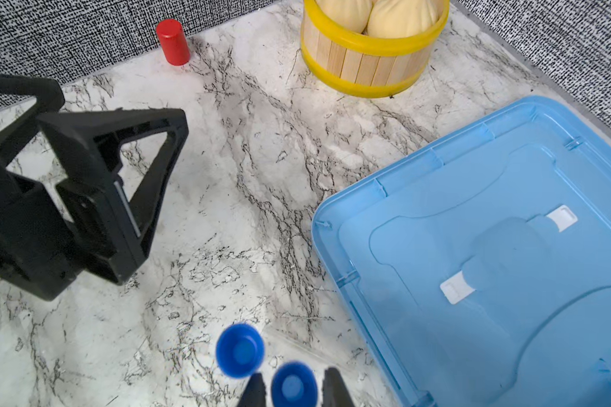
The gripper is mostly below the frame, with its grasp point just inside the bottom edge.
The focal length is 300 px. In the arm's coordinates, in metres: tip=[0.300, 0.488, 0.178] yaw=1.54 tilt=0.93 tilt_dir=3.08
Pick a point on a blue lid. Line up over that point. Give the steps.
Blue lid: pixel (529, 281)
Going straight down, the gripper lands at: (285, 389)
Offset right in the image: about 0.228 m
Offset up in the image: about 0.074 m
Image right, in the arm's axes = (cos(yaw), sin(yaw)) = (cos(1.54), sin(1.54)) = (0.031, 1.000)
Image up, in the arm's axes = (-sin(yaw), cos(yaw)) = (-1.000, 0.031)
Move = offset right * image right + offset up * image up = 0.228 * (0.031, 1.000) + 0.074 * (-1.000, 0.031) = (-0.067, 0.230) m
Goal = tip + move = (0.300, 0.488) + (-0.067, 0.230) = (0.233, 0.718) m
Length of the move = sqrt((-0.067)^2 + 0.230^2) = 0.240 m
Lined up already (within 0.02 m)? 0.240 >= 0.02, so no
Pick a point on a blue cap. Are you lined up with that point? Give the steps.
Blue cap: pixel (241, 342)
Going straight down, the gripper lands at: (285, 389)
Offset right in the image: about -0.015 m
Offset up in the image: about 0.013 m
Image right, in the arm's axes = (cos(yaw), sin(yaw)) = (cos(1.54), sin(1.54)) = (0.031, 1.000)
Image up, in the arm's axes = (-sin(yaw), cos(yaw)) = (-1.000, 0.031)
Move = offset right * image right + offset up * image up = -0.015 * (0.031, 1.000) + 0.013 * (-1.000, 0.031) = (-0.013, -0.015) m
Goal = tip + move = (0.300, 0.488) + (-0.013, -0.015) = (0.287, 0.473) m
Length of the move = sqrt((-0.013)^2 + (-0.015)^2) = 0.01985 m
Lined up (within 0.02 m)? 0.01985 < 0.02, so yes
